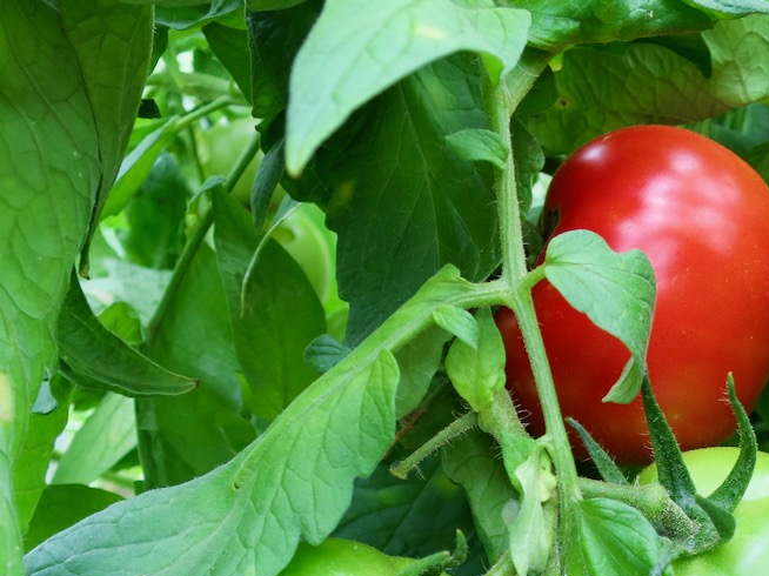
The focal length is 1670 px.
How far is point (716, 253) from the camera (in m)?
0.385
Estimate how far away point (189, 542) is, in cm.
33.9
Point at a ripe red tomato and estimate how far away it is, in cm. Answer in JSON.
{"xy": [694, 287], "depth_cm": 38.3}
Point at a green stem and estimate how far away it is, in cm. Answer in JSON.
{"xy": [523, 283], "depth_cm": 34.5}
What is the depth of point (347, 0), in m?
0.280
